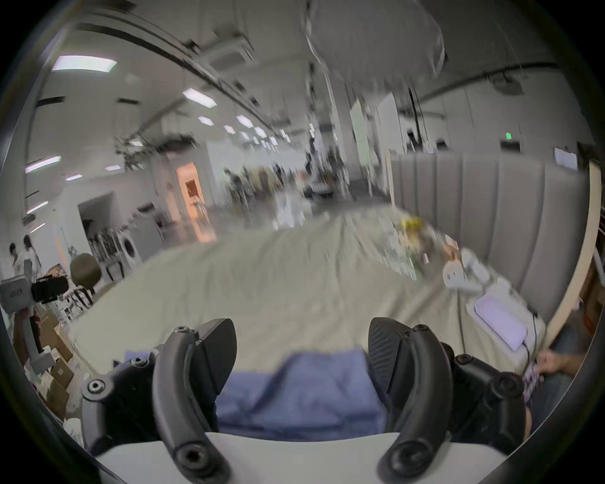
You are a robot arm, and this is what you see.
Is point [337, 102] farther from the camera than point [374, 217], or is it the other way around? Point [337, 102]
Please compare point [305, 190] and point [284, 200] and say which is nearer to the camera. Point [305, 190]
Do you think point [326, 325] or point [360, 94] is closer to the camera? Point [326, 325]
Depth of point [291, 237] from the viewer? Approx. 0.97 m
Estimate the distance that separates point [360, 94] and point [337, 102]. Approx. 0.96 m
